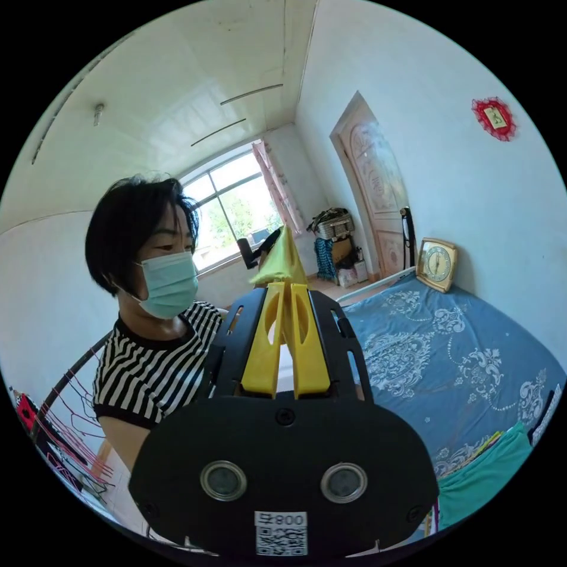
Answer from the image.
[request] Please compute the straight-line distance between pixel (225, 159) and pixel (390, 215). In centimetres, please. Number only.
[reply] 399
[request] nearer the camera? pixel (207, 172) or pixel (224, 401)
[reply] pixel (224, 401)
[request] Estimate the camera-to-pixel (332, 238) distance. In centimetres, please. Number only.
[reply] 283
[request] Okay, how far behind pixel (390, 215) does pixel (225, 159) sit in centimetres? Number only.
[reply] 160
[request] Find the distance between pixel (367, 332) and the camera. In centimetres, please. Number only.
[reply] 109
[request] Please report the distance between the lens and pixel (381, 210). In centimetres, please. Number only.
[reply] 197
